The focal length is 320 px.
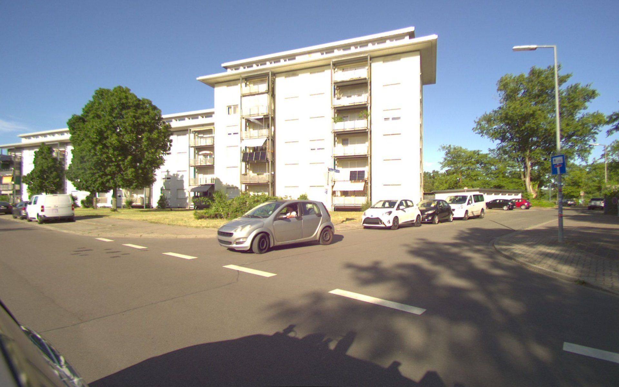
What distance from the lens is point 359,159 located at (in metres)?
37.6

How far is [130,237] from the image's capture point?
470 inches

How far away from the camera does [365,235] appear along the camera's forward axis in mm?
12286

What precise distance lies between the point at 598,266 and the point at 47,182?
2139 inches

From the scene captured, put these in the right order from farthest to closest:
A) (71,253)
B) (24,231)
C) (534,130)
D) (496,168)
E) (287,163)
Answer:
(496,168), (534,130), (287,163), (24,231), (71,253)

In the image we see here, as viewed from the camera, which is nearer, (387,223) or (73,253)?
(73,253)

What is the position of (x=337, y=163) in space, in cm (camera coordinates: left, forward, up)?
(-395, 3850, 340)

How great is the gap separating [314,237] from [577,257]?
6.64 meters

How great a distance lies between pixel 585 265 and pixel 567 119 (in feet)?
203

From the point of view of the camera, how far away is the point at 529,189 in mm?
56643

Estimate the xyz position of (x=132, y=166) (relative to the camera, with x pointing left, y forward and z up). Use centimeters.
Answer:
(1659, 3107, 242)

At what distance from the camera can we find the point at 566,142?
177 ft

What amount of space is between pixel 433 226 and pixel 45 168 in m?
48.5

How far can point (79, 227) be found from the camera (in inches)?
618

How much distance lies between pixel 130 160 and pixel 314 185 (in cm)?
2010

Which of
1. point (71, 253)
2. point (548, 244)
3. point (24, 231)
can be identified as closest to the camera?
point (71, 253)

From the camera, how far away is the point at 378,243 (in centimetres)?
1043

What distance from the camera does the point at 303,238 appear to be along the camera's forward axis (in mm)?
9751

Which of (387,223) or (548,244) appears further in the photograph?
(387,223)

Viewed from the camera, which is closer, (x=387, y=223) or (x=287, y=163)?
(x=387, y=223)

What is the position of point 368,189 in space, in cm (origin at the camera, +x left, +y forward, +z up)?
(-704, 3531, 36)

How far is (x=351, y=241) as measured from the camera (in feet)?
34.6

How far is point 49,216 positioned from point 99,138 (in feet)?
28.3
